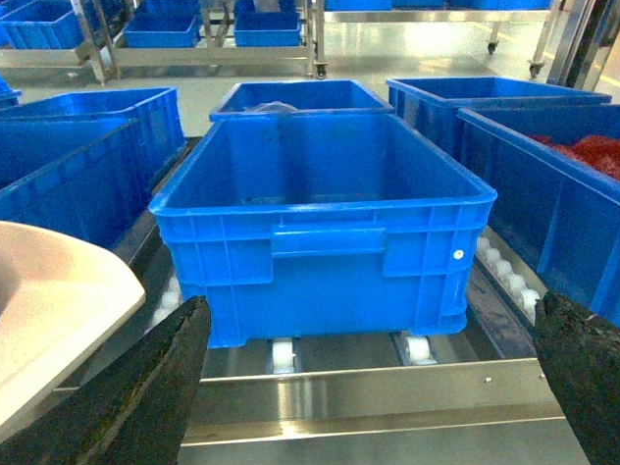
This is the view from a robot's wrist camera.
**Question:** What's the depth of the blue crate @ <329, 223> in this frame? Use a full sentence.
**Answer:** The blue crate @ <329, 223> has a depth from the camera of 359mm.

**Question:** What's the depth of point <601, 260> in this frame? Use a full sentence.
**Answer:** Point <601, 260> has a depth from the camera of 436mm.

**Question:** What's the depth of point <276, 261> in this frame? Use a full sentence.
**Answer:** Point <276, 261> has a depth from the camera of 382mm.

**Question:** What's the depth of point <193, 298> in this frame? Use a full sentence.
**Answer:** Point <193, 298> has a depth from the camera of 103mm.

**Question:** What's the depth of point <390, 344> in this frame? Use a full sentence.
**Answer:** Point <390, 344> has a depth from the camera of 451mm.

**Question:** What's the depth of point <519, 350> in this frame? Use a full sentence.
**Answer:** Point <519, 350> has a depth from the camera of 400mm.

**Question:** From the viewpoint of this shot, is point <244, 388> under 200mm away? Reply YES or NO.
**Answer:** NO

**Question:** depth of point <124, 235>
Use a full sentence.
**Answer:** The depth at point <124, 235> is 666mm.

